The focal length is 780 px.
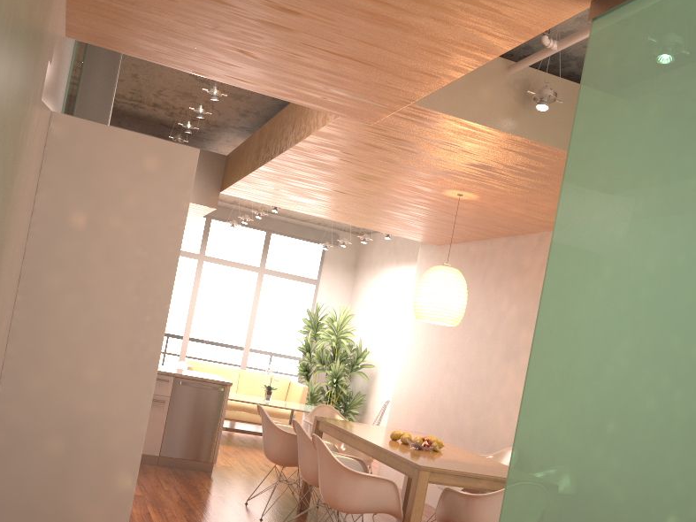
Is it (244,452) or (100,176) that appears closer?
(100,176)

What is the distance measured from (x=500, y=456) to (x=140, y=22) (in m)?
4.92

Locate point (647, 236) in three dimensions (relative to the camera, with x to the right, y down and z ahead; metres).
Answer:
(0.76, -0.06, 2.04)

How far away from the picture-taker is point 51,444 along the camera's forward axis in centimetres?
365

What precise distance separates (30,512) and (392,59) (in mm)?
2663

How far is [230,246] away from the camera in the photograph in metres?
12.7

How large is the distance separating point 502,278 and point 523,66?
348 cm

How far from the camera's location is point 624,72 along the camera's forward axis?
2296 millimetres

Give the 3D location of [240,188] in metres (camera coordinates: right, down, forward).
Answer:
(-1.06, -0.71, 7.75)

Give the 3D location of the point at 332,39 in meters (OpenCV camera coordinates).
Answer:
(-0.06, -0.87, 3.18)

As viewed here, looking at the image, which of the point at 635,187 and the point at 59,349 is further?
the point at 59,349

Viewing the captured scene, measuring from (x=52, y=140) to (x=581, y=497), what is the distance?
2.89 meters

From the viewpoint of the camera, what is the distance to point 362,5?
284cm

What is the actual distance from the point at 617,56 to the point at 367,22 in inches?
38.7

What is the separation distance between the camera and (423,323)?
9.01 m

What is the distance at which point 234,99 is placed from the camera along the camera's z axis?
6.98 m

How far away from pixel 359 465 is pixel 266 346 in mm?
7766

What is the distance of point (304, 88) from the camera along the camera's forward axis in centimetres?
383

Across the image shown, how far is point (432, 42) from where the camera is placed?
3.05 metres

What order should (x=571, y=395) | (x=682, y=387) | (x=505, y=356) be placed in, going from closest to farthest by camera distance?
(x=682, y=387) < (x=571, y=395) < (x=505, y=356)

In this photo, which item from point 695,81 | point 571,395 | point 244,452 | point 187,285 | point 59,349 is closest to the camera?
point 695,81

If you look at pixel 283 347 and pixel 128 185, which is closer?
pixel 128 185

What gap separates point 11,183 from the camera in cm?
226
